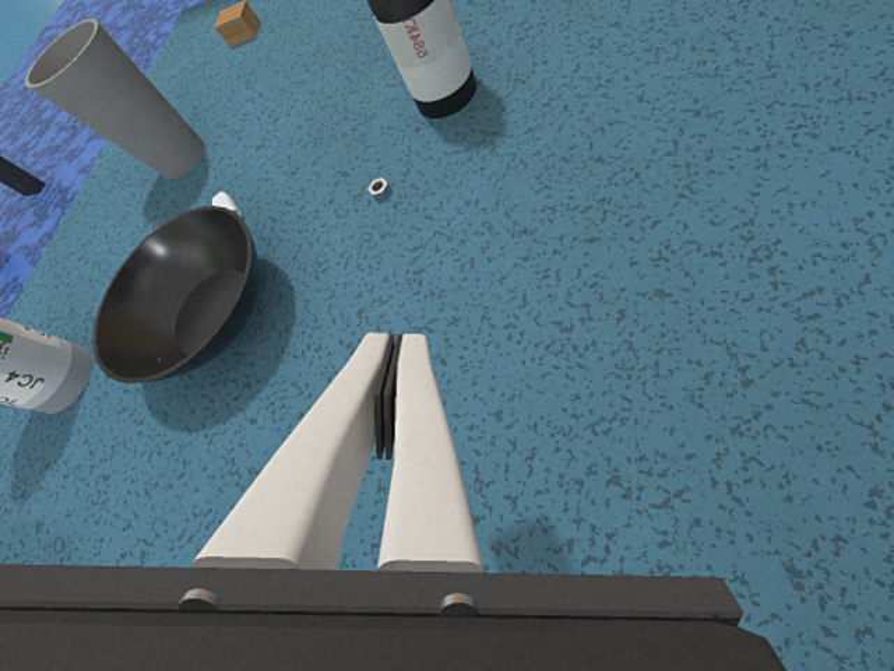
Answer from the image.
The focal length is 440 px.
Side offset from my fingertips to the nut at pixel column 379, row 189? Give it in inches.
1.2 in left
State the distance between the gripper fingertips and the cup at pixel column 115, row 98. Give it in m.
roughly 0.360 m
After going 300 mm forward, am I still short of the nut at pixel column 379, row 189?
no
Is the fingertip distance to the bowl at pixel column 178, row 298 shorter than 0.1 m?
no
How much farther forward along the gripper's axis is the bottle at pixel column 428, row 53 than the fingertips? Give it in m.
roughly 0.192 m
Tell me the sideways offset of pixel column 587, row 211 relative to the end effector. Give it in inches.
3.7 in right
